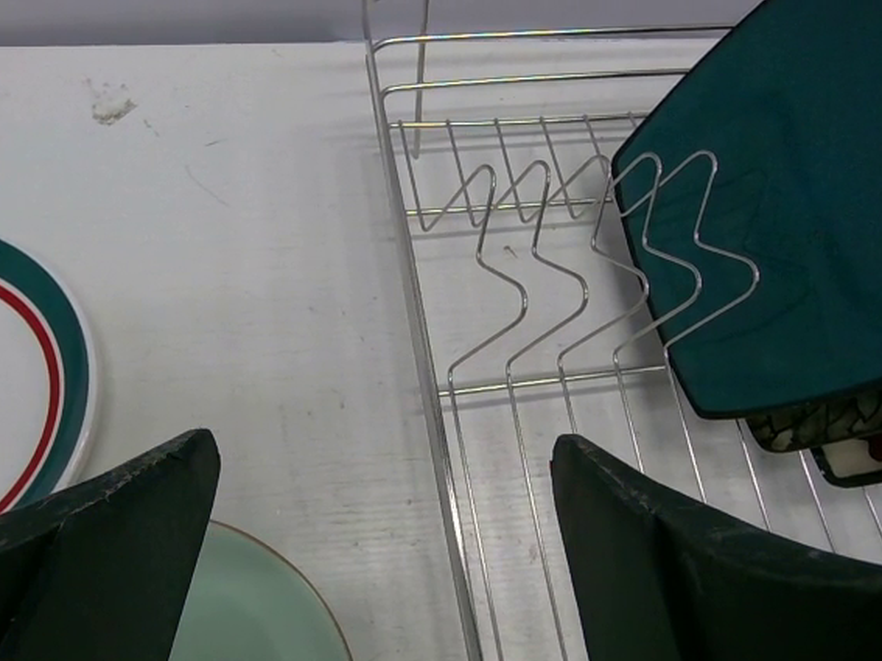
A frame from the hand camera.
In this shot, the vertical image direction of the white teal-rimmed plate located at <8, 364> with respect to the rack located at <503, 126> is down.
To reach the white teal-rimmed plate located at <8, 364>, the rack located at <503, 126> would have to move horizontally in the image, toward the left.
